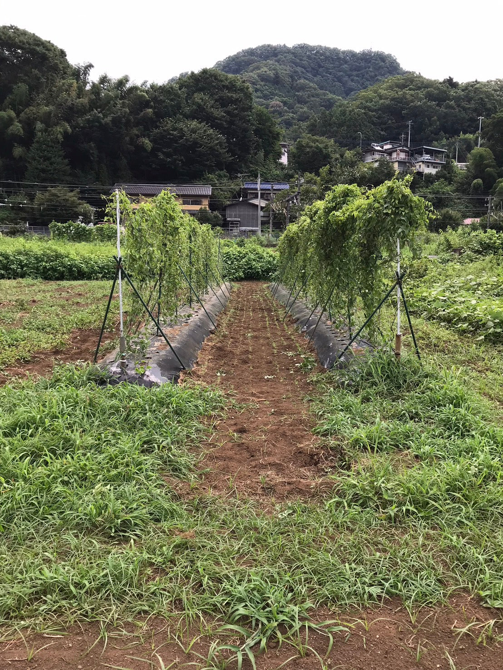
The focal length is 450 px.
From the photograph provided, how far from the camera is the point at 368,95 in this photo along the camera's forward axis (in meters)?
64.0

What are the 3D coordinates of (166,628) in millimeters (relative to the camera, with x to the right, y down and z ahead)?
(-429, 1487, 2289)

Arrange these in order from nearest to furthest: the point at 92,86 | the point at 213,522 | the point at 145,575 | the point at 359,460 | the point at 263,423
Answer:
the point at 145,575, the point at 213,522, the point at 359,460, the point at 263,423, the point at 92,86

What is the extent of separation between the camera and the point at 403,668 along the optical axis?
6.82 ft

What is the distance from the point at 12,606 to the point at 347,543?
6.30 feet

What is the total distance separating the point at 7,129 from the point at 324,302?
144 ft

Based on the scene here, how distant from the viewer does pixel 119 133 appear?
44344 millimetres

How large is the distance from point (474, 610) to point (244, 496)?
1.62 meters

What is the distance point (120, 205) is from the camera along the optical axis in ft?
20.3

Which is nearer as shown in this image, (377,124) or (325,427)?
(325,427)

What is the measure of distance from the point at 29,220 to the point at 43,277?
20.3m

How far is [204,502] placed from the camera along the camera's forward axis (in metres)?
3.34

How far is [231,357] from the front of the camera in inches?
293

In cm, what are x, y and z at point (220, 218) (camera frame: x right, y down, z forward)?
(-276, -1036, 4016)

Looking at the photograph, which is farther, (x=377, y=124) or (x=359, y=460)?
(x=377, y=124)

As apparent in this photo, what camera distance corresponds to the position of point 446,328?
327 inches

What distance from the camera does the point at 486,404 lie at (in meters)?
4.71

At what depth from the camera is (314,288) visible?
9.79 meters

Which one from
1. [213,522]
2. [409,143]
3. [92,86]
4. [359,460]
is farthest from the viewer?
[409,143]

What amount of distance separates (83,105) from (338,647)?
162 feet

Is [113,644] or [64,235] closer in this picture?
[113,644]

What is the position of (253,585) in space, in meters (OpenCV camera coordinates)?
(0.01, 1.37, 2.48)

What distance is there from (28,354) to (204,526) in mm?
4839
